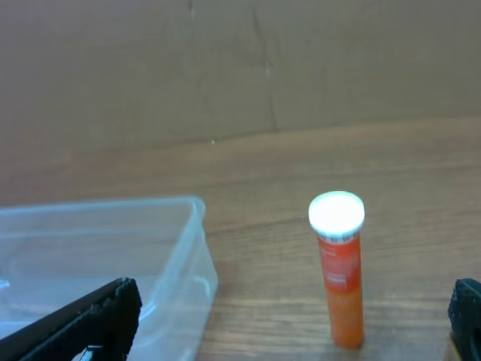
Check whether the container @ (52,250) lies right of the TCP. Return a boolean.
false
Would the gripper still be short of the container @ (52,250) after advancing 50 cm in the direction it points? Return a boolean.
false
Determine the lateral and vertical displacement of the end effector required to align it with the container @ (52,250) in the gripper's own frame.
left by 27.1 cm, then down by 15.6 cm
